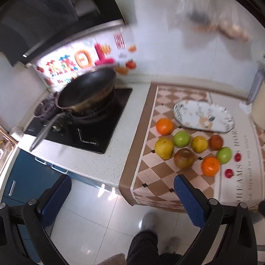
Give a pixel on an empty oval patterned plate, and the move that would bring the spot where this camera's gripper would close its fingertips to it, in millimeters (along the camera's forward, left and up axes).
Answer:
[204,117], offset (318, -301, 105)

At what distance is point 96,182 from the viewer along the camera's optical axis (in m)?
0.39

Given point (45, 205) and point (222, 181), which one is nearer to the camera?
point (45, 205)

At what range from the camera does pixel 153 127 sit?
46.5cm

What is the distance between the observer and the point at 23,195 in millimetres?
577

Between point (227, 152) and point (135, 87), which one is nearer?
point (227, 152)

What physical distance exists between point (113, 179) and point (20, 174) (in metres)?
0.78

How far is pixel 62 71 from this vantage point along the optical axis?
0.70 m

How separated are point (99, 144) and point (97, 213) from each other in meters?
0.89

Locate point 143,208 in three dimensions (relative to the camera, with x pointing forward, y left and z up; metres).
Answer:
(0.935, -0.103, -0.651)

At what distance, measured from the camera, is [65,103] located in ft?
1.70

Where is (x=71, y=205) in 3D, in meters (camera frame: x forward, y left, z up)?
(1.018, 0.617, -0.757)

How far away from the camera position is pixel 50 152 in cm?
47.9

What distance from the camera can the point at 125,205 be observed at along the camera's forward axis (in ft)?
3.18

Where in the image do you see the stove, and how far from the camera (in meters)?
(88, 130), 0.509 meters

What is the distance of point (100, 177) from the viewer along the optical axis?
0.38 metres

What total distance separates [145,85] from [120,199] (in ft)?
3.11

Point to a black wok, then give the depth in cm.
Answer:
[86, 90], 59.3 cm

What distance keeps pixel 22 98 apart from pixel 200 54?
118.3 cm

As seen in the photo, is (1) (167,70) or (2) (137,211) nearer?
(1) (167,70)
